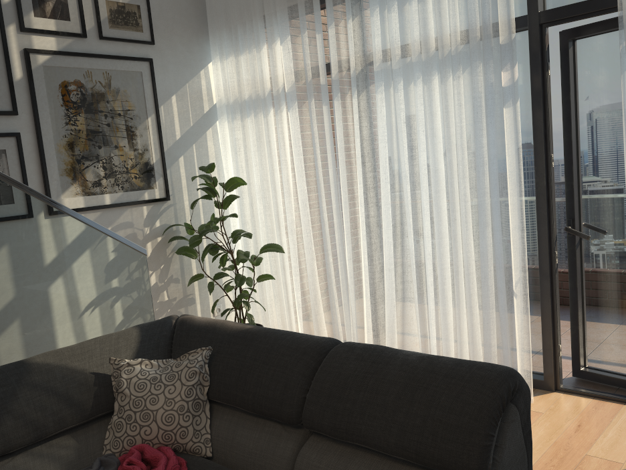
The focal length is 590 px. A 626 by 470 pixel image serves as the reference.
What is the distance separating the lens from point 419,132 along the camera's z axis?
3.40 m

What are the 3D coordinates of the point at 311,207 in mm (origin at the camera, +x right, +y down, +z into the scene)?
(-7, -186, 4078)

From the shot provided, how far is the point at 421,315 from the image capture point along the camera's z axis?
3.53m

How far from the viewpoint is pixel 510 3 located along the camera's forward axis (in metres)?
2.96

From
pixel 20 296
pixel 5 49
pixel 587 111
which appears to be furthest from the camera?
pixel 5 49

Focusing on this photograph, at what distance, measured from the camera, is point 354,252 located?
385 centimetres

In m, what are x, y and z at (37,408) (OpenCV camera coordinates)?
(-0.96, 0.60, 2.07)

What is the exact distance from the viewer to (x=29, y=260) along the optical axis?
2.42 meters

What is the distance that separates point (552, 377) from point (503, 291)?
60 centimetres

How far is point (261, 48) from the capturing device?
161 inches

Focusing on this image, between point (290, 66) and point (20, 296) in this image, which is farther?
point (290, 66)

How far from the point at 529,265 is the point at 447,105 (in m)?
1.02

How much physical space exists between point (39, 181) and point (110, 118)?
24.9 inches

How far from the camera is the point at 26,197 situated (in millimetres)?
2415

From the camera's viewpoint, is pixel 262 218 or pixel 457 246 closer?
pixel 457 246

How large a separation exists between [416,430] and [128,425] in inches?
42.5

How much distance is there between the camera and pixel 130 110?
13.2ft

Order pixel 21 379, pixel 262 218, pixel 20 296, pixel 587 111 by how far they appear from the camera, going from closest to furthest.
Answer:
pixel 21 379 → pixel 20 296 → pixel 587 111 → pixel 262 218

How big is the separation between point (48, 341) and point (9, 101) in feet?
5.53

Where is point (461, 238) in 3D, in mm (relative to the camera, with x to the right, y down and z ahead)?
(842, 21, 3365)

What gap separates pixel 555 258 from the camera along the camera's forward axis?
3.25 metres

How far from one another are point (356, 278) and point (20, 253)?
2090mm
